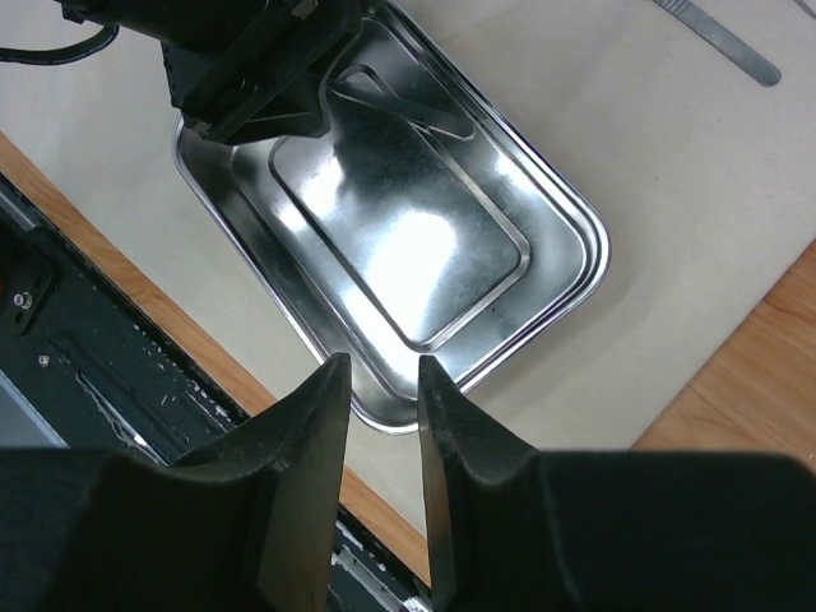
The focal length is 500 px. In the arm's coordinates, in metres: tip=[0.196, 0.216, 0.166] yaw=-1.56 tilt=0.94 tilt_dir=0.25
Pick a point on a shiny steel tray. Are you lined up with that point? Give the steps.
Shiny steel tray: pixel (412, 232)
Spot straight below the gripper: (469, 344)
Offset right in the image ~ -0.034 m
Offset up in the image ~ 0.067 m
Image right, in the arm's axes = (cos(yaw), sin(yaw)) = (cos(-1.56), sin(-1.56)) = (0.011, -1.000)
Image up, in the arm's axes = (-sin(yaw), cos(yaw)) = (1.000, 0.011)
Move = offset right * image right + offset up * image up = -0.034 * (0.011, -1.000) + 0.067 * (1.000, 0.011) = (0.067, 0.035) m
Goal = tip + move = (0.196, 0.216) + (0.067, 0.035) = (0.263, 0.251) m
Distance to move = sqrt(0.067**2 + 0.035**2) = 0.076 m
Lined up (within 0.02 m)? 0.076 >= 0.02, so no
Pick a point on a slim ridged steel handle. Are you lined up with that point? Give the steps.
Slim ridged steel handle: pixel (772, 73)
Spot straight below the gripper: (469, 344)
Offset right in the image ~ 0.153 m
Offset up in the image ~ 0.137 m
Image right, in the arm's axes = (cos(yaw), sin(yaw)) = (cos(-1.56), sin(-1.56)) = (0.011, -1.000)
Image up, in the arm's axes = (-sin(yaw), cos(yaw)) = (1.000, 0.011)
Move = offset right * image right + offset up * image up = 0.153 * (0.011, -1.000) + 0.137 * (1.000, 0.011) = (0.139, -0.151) m
Goal = tip + move = (0.196, 0.216) + (0.139, -0.151) = (0.335, 0.065) m
Distance to move = sqrt(0.139**2 + (-0.151)**2) = 0.205 m
Lined up (within 0.02 m)? 0.205 >= 0.02, so no
